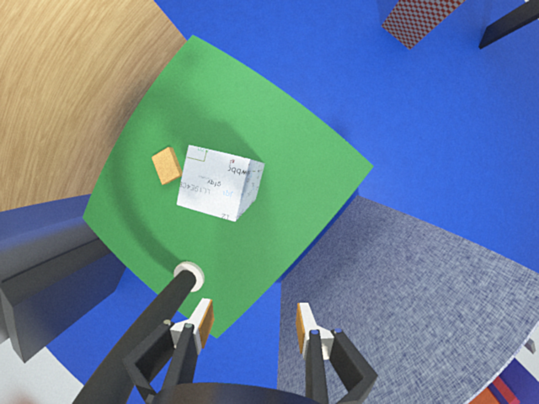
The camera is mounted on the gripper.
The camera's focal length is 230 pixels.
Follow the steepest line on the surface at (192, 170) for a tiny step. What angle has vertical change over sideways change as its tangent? 0°
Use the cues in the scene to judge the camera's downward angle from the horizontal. 81°
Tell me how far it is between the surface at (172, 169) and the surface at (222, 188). 11.7 inches
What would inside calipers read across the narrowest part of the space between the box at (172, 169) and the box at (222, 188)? 4.2 inches
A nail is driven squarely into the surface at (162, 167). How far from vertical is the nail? 0°
